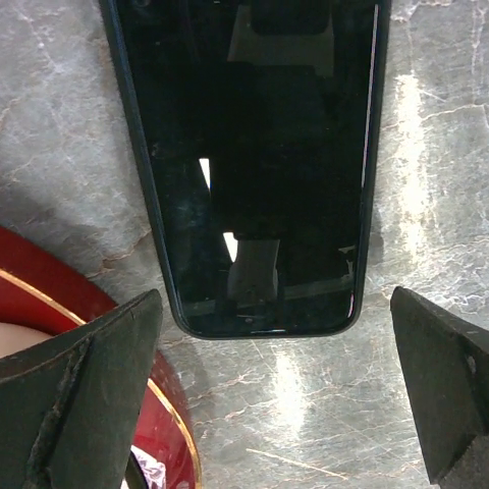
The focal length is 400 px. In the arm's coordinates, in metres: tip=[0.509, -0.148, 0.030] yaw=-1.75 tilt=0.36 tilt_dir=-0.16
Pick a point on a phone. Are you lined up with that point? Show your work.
Phone: at (251, 97)
Where the gripper would land: (276, 288)
Gap right in the image ≈ -0.007 m
Gap up in the image ≈ 0.070 m
Image right, in the arm's axes = (cos(yaw), sin(yaw)) = (cos(-1.75), sin(-1.75)) = (-0.178, -0.984)
Image up, in the arm's axes = (-sin(yaw), cos(yaw)) = (0.984, -0.178)
Move = gap right * image right + gap up * image up = -0.007 * (-0.178, -0.984) + 0.070 * (0.984, -0.178) = (0.070, -0.006) m
New position = tip + move = (0.509, -0.148) + (0.070, -0.006) = (0.579, -0.154) m
Length of the move = sqrt(0.070^2 + (-0.006)^2) = 0.070 m
Lined up (within 0.02 m)? 0.070 >= 0.02, so no
